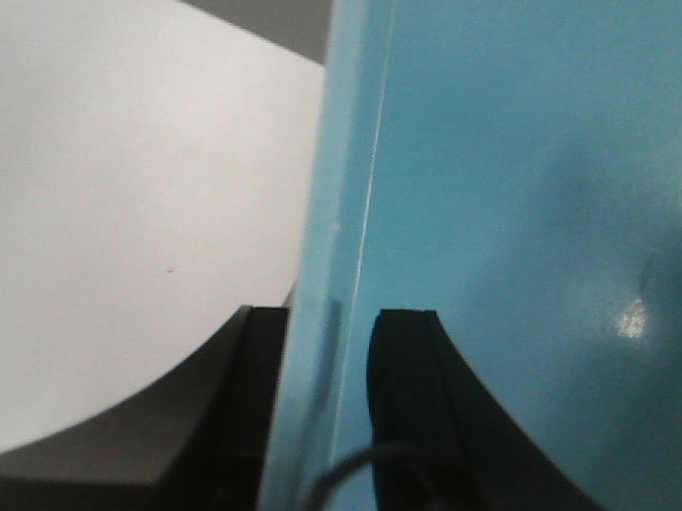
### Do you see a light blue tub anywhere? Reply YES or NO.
YES

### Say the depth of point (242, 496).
Maybe 7.5 cm.

